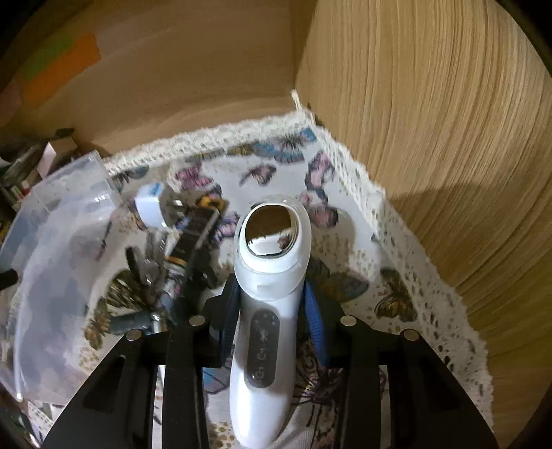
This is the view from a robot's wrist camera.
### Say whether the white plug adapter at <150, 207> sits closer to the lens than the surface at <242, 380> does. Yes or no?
No.

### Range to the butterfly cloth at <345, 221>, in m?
Roughly 0.176 meters from the viewpoint.

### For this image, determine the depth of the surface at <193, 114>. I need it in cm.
The camera is 30.6 centimeters from the surface at <193, 114>.

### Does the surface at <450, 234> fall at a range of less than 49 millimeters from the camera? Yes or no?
No.

